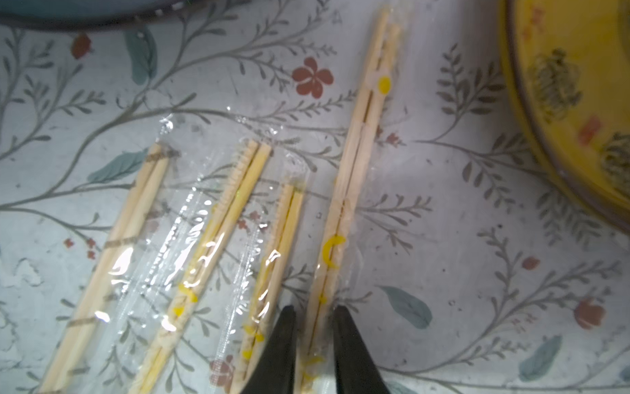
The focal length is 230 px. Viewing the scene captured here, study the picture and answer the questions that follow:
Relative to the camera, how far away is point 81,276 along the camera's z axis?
0.10m

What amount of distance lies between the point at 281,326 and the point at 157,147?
81 millimetres

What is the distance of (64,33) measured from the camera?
0.286 ft

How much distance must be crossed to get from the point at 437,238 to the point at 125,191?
0.13 m

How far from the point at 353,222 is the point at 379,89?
0.05m

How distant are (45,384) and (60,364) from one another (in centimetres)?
1.4

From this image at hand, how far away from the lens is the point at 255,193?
0.307ft

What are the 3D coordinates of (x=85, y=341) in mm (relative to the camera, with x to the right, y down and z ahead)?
(-101, 59, 102)

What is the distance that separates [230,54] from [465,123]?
0.09m

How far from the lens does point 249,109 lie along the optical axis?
89 millimetres

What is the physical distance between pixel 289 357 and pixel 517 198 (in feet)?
0.34

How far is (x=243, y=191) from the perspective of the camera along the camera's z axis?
3.64 inches

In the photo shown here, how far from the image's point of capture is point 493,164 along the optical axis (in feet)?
0.30

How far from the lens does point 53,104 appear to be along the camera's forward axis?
0.09 meters

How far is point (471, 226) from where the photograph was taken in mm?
93

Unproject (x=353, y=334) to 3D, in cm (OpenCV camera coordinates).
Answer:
(1.3, 4.4, 7.9)

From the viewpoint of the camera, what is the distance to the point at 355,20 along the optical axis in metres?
0.08

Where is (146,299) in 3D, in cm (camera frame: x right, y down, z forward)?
(-7.4, 4.2, 10.0)
